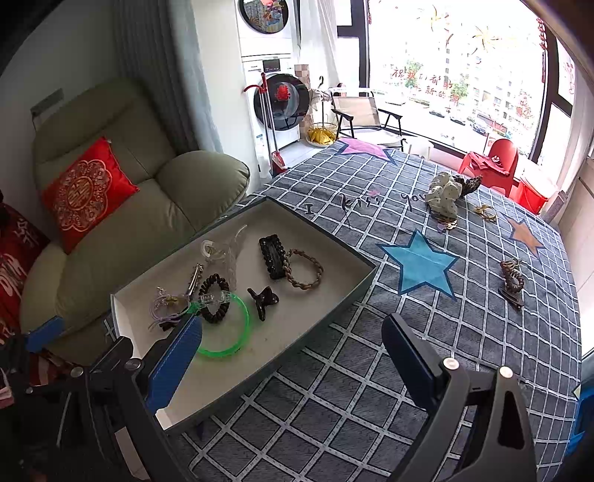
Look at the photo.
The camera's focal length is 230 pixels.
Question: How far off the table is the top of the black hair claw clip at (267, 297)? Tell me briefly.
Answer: It reaches 0.9 in.

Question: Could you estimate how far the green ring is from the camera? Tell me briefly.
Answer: Its depth is about 8.8 in.

